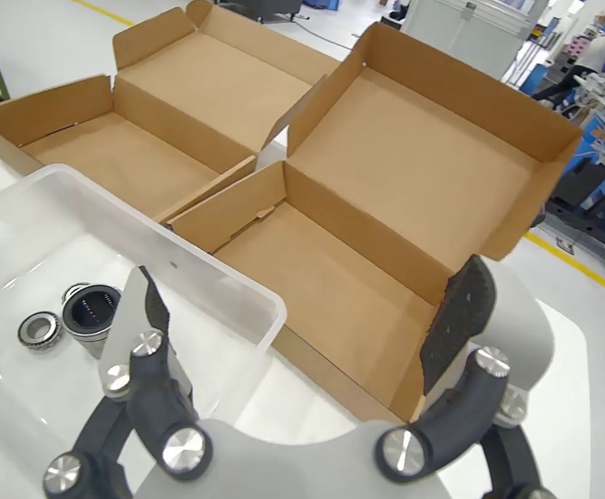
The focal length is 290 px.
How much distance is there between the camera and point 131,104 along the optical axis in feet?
1.623

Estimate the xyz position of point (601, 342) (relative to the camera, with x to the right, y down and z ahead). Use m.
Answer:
(1.430, 0.444, 1.254)

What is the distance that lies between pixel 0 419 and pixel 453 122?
613mm

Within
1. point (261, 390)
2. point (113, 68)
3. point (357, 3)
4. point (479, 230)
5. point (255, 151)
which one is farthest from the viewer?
point (357, 3)

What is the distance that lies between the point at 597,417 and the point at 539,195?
131.5 centimetres

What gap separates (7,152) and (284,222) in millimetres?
375

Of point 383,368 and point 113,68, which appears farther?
point 113,68

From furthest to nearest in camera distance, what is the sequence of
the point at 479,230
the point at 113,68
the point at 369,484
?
the point at 113,68
the point at 479,230
the point at 369,484

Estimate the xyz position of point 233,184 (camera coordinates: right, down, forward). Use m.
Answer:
(-0.097, -0.091, 0.405)

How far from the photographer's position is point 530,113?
34.3 centimetres

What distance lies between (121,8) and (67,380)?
10.224 ft

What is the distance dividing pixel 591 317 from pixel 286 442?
1839mm

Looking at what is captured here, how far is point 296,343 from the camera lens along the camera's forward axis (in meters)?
0.288

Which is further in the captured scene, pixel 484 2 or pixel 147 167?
pixel 484 2

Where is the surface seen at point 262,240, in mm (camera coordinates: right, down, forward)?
(-58, -14, 419)

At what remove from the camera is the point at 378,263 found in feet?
1.418

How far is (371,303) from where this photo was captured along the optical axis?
0.396 m

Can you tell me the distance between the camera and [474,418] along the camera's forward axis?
0.064 m

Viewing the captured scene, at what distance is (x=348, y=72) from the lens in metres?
0.420

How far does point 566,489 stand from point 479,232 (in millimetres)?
316

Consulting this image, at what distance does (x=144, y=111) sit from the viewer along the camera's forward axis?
19.31 inches

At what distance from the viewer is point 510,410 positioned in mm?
73

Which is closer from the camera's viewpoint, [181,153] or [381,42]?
[381,42]
